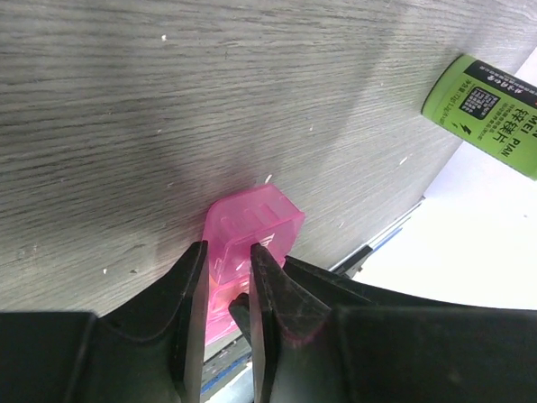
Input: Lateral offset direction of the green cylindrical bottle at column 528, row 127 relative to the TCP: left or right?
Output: For the green cylindrical bottle at column 528, row 127, it's right.
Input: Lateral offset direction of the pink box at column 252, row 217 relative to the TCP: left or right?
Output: For the pink box at column 252, row 217, it's right.
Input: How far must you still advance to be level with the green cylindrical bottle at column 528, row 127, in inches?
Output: 4.0 in ahead.
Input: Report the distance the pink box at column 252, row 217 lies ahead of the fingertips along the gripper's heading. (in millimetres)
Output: About 5 mm along the axis.
